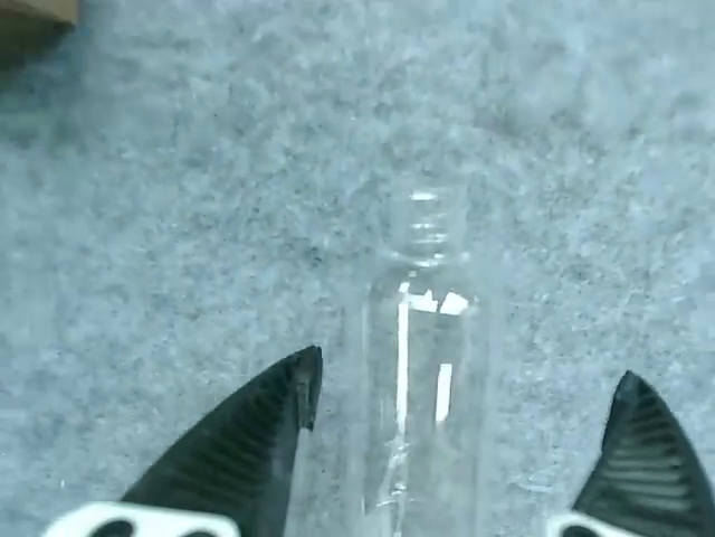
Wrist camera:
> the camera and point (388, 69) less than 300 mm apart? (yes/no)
yes
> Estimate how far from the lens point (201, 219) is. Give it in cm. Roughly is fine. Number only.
14
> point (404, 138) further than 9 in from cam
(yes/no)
no
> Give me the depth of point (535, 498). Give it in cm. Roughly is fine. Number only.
18
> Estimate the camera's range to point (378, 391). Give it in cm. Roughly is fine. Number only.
16
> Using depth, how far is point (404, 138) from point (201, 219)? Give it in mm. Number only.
61
